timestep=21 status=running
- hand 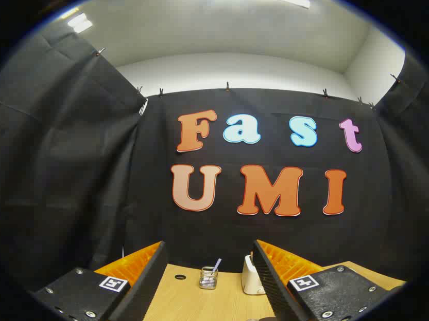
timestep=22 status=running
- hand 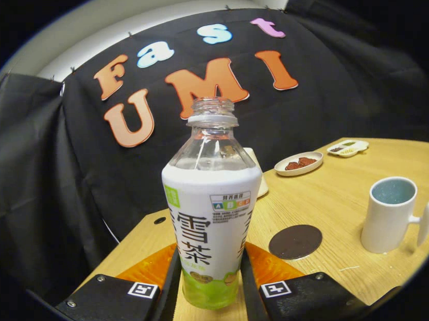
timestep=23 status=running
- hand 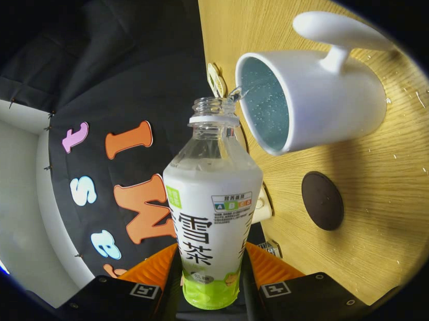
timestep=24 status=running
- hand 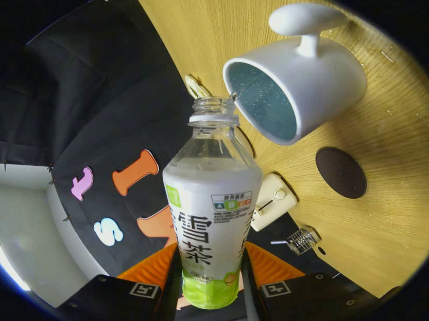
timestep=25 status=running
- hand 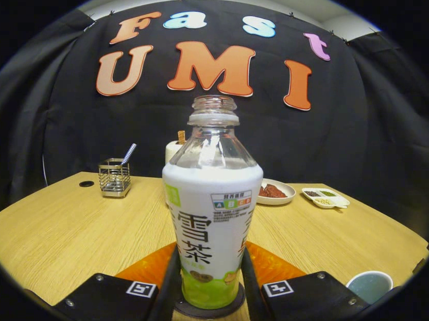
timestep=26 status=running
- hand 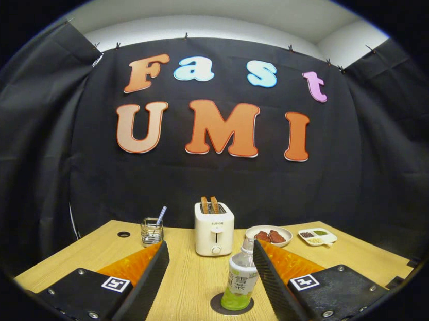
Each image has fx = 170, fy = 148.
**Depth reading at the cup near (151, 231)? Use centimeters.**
The range from the camera to the cup near (151, 231) is 50.8 cm.

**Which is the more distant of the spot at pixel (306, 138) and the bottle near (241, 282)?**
Between the spot at pixel (306, 138) and the bottle near (241, 282), the greater distance from the camera belongs to the spot at pixel (306, 138).

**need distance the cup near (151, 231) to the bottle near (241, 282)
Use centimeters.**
The segment joining the cup near (151, 231) and the bottle near (241, 282) has a length of 41.1 cm.

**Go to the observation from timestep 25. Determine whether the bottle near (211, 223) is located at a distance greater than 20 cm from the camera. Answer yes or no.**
No.

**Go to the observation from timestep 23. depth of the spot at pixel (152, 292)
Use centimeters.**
Along the camera's viewing axis, the spot at pixel (152, 292) is 5.4 cm out.

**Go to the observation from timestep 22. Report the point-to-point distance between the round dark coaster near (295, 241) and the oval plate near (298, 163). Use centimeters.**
The actual distance between the round dark coaster near (295, 241) and the oval plate near (298, 163) is close to 46.0 cm.

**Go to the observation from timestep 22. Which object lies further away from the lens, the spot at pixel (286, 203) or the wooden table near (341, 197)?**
Depth comparison of the spot at pixel (286, 203) and the wooden table near (341, 197): the farther is the spot at pixel (286, 203).

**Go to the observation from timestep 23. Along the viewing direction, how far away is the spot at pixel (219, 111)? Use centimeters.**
Seen from the camera, the spot at pixel (219, 111) lies at a depth of 9.0 cm.

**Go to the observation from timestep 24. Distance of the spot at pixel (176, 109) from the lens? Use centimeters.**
From the lens, the spot at pixel (176, 109) is about 87.4 cm away.

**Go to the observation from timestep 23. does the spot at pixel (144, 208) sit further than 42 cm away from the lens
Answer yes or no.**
Yes.

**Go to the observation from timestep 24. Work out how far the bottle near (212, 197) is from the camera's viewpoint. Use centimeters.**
The camera is separated from the bottle near (212, 197) by 7.7 cm.

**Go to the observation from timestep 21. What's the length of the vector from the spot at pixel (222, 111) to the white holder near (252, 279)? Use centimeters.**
The distance from the spot at pixel (222, 111) to the white holder near (252, 279) is 112.3 cm.

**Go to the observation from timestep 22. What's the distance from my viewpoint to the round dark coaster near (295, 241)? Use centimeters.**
The round dark coaster near (295, 241) sits 24.3 cm from the camera.

